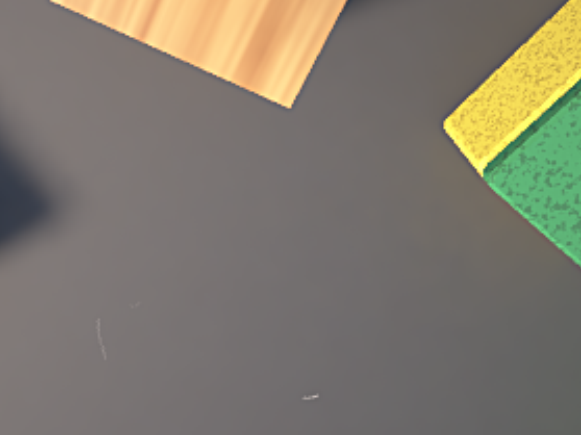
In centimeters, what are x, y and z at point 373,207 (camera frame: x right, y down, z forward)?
(2.3, -0.3, 20.2)

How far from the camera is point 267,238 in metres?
0.205

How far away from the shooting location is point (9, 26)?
172mm

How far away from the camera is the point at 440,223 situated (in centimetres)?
20.6

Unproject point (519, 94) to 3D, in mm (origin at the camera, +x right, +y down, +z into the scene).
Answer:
(53, -29, 168)

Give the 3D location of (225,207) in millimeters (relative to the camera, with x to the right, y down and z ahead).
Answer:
(-18, -3, 200)

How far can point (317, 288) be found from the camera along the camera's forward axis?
8.41 inches

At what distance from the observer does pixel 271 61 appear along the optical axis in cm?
13.1

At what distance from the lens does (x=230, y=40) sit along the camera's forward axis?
129 millimetres

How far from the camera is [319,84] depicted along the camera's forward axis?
185 mm

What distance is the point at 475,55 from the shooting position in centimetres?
18.4

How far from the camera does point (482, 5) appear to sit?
0.585ft
